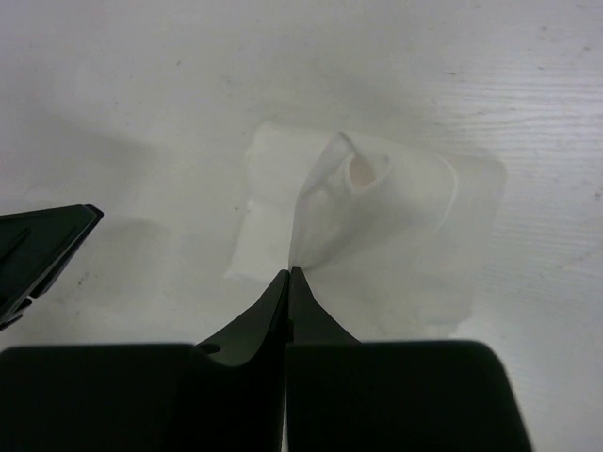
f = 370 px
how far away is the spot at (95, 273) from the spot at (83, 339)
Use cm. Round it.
8 cm
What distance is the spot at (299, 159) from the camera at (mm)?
290 mm
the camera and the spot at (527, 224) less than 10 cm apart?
nope
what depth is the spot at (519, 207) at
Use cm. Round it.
24 cm
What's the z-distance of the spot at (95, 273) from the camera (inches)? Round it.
15 in
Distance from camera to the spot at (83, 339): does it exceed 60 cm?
nope
